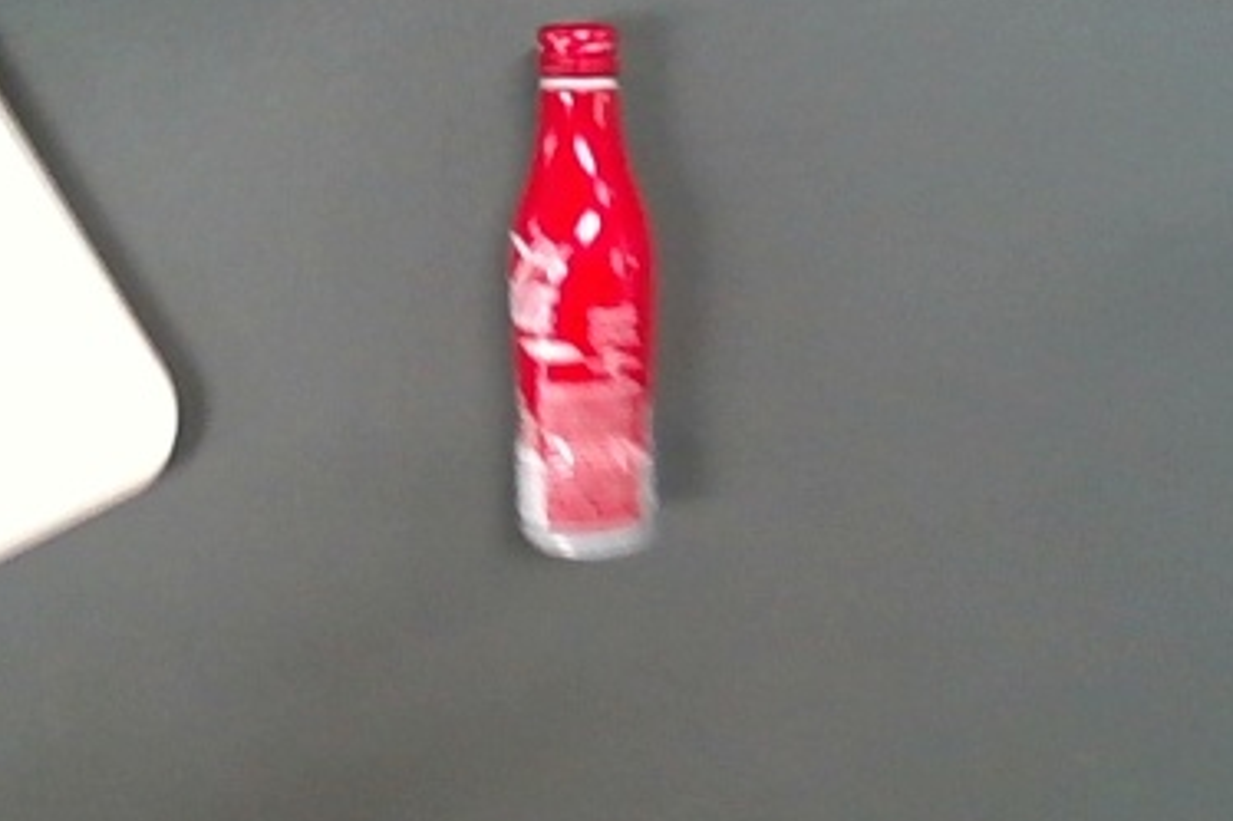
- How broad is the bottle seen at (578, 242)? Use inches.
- About 2.0 inches
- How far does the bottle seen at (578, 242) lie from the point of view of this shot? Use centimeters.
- About 43.4 centimeters
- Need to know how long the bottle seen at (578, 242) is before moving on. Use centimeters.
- About 18.8 centimeters
